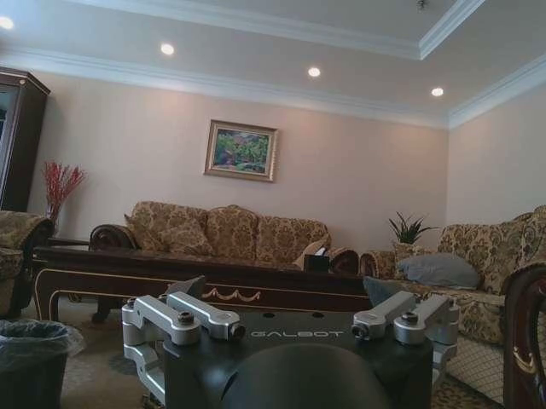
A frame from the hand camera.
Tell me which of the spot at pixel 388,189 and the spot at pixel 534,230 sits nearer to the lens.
The spot at pixel 534,230
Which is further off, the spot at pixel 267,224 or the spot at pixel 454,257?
The spot at pixel 267,224
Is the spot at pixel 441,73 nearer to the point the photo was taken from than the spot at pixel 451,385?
No
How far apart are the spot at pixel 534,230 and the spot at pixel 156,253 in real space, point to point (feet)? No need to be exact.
7 feet
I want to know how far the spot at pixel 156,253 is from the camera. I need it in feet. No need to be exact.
6 feet
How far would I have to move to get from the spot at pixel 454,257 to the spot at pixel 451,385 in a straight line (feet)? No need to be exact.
3 feet
